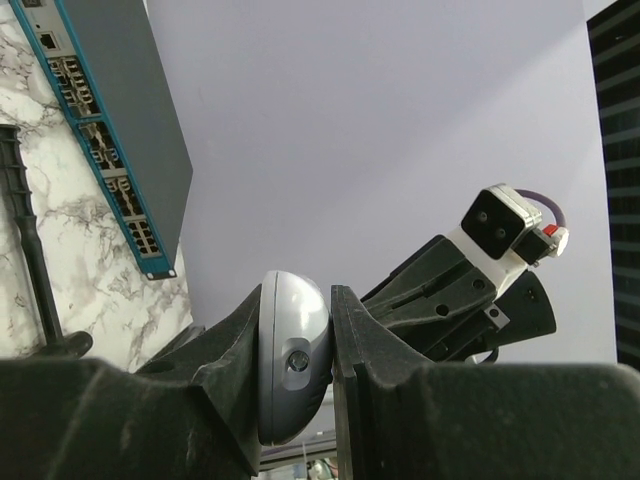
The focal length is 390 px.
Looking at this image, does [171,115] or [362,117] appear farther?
[362,117]

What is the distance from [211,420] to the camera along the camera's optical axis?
57 mm

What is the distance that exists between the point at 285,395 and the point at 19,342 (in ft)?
1.008

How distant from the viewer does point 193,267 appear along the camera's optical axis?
826 mm

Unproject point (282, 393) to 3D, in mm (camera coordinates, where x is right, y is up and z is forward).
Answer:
(-10, -36, 95)

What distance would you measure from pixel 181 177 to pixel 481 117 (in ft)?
2.119

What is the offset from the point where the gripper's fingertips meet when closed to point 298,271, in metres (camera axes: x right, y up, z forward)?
(-0.046, -0.039, 0.695)

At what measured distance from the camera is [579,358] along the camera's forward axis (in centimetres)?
90.1

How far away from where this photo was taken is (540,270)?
0.885 meters

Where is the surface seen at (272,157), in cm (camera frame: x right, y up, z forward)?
(-10.7, 18.5, 83.1)

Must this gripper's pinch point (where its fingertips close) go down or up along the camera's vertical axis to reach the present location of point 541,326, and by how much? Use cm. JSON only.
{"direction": "down", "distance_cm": 4.8}

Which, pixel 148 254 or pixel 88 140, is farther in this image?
pixel 148 254

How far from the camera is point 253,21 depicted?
0.819 meters

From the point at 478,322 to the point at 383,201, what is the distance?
59.8 centimetres

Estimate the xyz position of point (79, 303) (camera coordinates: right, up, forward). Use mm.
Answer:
(-245, -59, 391)

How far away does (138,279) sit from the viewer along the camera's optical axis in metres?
0.545

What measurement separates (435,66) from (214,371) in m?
0.924

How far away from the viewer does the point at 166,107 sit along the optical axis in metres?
0.641

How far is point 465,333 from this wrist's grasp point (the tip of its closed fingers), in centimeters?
17.1

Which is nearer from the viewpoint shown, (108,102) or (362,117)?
(108,102)

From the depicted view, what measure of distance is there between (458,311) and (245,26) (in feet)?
2.619

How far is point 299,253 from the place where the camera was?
33.19 inches

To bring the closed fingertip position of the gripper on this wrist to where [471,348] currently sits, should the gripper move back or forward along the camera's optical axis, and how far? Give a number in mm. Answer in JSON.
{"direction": "forward", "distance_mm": 192}

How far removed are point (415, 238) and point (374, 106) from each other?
0.300 meters

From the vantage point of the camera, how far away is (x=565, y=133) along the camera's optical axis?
2.882ft

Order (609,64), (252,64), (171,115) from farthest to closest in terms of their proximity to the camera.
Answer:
1. (609,64)
2. (252,64)
3. (171,115)

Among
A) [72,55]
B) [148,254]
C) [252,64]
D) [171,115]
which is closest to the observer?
[72,55]
